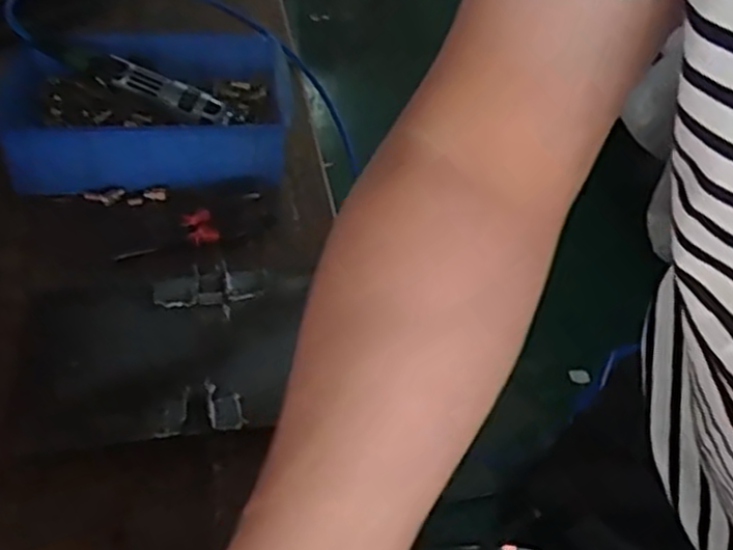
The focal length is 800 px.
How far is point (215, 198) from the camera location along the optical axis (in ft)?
2.691

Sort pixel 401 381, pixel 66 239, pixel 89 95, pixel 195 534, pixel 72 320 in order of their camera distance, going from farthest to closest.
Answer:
pixel 89 95, pixel 66 239, pixel 72 320, pixel 195 534, pixel 401 381

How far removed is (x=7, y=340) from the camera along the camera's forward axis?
0.676 m

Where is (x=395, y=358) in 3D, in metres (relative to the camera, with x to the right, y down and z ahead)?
(0.012, 0.034, 0.325)

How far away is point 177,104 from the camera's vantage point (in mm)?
846

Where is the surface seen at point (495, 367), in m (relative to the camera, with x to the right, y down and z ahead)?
(0.057, 0.041, 0.354)

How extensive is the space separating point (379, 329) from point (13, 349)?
45.9cm

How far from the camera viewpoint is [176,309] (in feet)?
2.275

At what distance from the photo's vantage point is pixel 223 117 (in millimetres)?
852

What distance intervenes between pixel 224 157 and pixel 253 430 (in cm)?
31.4

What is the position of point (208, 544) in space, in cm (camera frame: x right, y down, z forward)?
(-11.1, 19.0, 56.7)

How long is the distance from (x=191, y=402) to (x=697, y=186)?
0.444 m

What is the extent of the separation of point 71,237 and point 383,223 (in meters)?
0.494

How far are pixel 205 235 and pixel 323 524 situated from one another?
0.488m

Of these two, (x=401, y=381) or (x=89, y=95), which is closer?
(x=401, y=381)

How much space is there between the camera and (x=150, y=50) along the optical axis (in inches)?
35.07

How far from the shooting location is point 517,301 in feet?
1.163

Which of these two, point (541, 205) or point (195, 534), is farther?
point (195, 534)

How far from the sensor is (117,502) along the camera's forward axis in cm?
57.3

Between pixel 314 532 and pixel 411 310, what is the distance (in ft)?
0.318

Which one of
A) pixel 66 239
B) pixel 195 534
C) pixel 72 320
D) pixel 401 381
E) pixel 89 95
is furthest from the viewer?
pixel 89 95

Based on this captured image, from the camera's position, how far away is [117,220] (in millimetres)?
784

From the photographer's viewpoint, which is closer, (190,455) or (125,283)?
(190,455)
